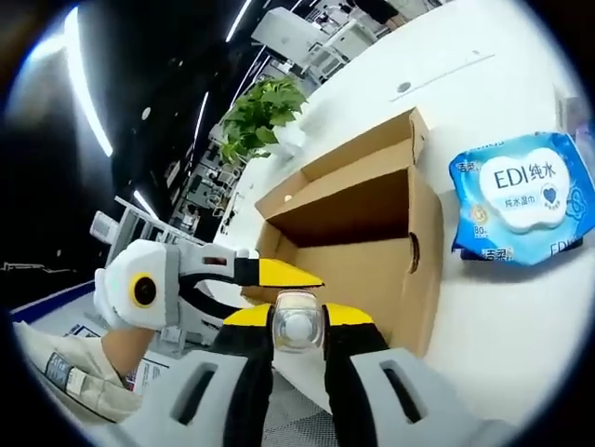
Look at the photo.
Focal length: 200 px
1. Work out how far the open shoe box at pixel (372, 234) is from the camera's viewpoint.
approximately 25.9 cm
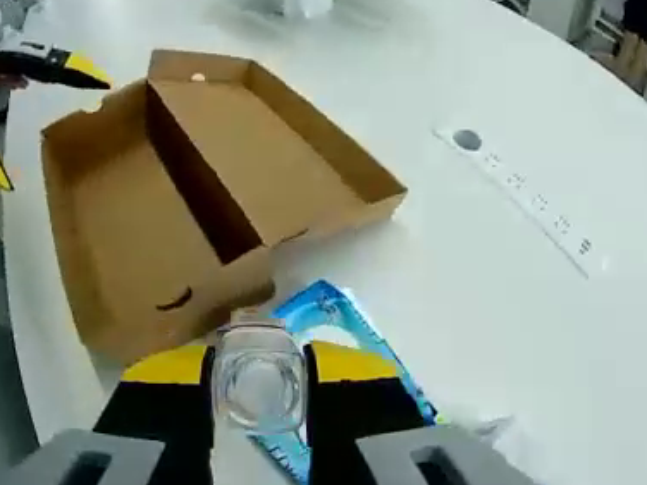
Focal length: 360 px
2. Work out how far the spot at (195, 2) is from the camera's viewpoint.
approximately 71.5 cm
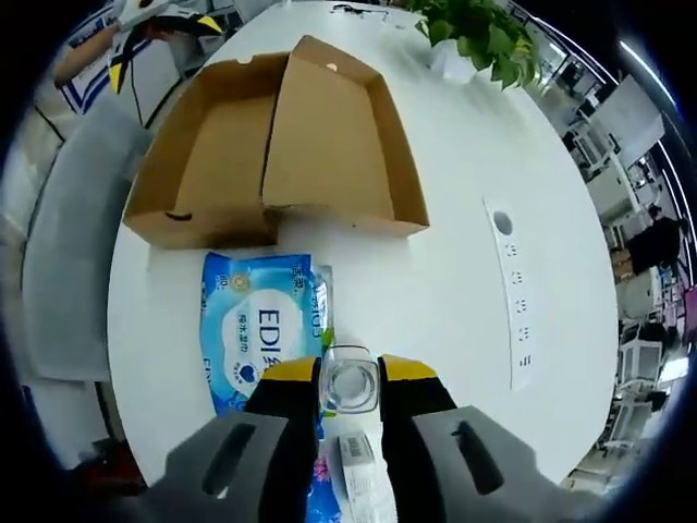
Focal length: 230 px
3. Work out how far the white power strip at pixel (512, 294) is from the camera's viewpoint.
approximately 26.1 cm
